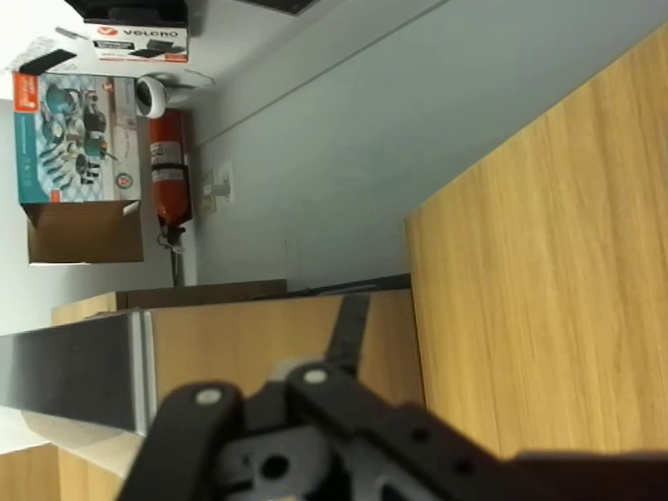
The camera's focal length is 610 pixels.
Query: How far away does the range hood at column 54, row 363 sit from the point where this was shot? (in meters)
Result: Close to 0.552 m.
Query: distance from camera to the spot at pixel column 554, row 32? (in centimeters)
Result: The camera is 83.2 cm from the spot at pixel column 554, row 32.
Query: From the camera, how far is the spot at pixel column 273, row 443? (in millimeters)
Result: 115 mm, roughly.
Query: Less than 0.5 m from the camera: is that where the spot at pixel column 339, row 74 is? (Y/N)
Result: N
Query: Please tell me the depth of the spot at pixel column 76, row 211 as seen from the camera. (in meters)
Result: Somewhere near 1.484 m.
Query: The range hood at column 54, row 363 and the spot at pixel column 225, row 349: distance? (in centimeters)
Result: Just about 19.7 cm.
